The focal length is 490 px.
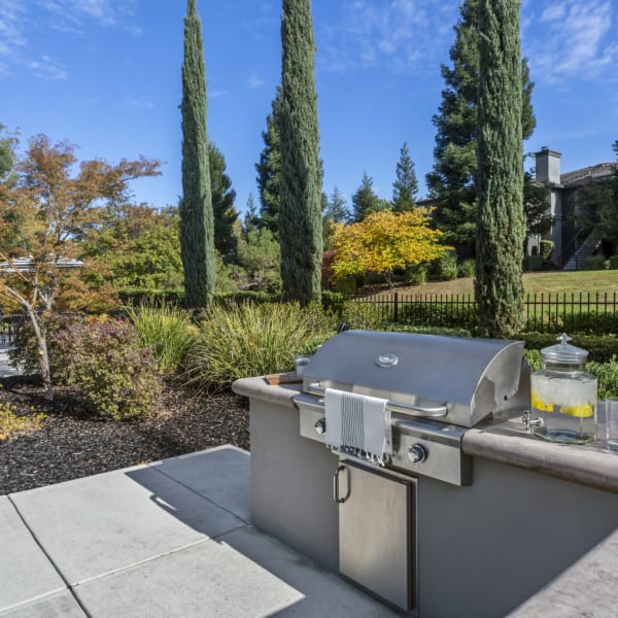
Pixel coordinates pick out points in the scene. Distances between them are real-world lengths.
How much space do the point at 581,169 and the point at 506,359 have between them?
107 feet

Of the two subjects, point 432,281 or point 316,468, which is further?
point 432,281

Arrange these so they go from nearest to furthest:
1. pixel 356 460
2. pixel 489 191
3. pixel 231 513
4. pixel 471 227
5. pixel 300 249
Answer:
1. pixel 356 460
2. pixel 231 513
3. pixel 489 191
4. pixel 300 249
5. pixel 471 227

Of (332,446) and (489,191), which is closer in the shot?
(332,446)

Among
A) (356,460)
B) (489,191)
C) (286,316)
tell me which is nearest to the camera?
(356,460)

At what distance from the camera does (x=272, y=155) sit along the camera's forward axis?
2898 centimetres

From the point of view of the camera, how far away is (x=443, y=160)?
20.2 metres

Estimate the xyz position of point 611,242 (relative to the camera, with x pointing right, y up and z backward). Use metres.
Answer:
(12.96, 2.85, -20.95)

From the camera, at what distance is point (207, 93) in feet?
45.1

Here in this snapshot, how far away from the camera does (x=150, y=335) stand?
23.2ft

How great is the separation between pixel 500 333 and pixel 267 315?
4.25m

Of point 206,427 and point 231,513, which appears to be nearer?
point 231,513

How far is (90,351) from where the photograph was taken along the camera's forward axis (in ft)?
16.5

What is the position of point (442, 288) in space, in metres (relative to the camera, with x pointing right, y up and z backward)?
(5.12, 0.77, -18.75)

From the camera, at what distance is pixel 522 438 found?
1.69 metres

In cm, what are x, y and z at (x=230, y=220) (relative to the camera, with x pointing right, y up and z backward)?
(-494, 553, -3066)

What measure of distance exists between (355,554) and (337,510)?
213 millimetres

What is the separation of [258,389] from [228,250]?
2949 centimetres

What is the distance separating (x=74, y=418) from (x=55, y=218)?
265 cm

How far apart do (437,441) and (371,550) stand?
651mm

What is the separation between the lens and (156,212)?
14.4m

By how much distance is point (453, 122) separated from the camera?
2011 centimetres

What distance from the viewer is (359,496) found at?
2129mm
